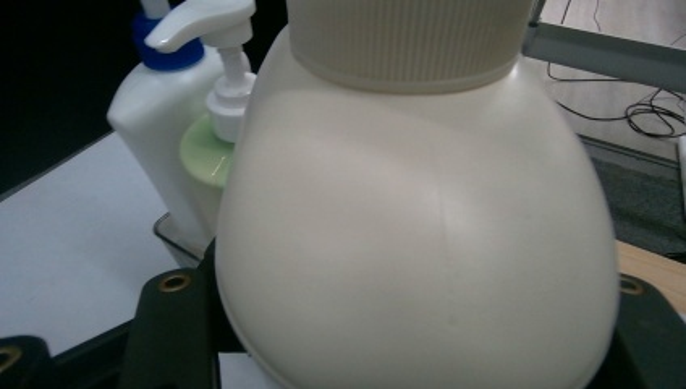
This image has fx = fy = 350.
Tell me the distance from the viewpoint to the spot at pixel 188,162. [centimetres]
18.7 centimetres
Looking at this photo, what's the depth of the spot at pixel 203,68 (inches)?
8.3 inches
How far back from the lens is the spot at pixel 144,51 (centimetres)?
20.4 centimetres
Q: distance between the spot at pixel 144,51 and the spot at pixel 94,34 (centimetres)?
51.2 centimetres
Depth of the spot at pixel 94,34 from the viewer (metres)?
0.581 metres
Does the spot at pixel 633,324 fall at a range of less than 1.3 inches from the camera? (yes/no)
No
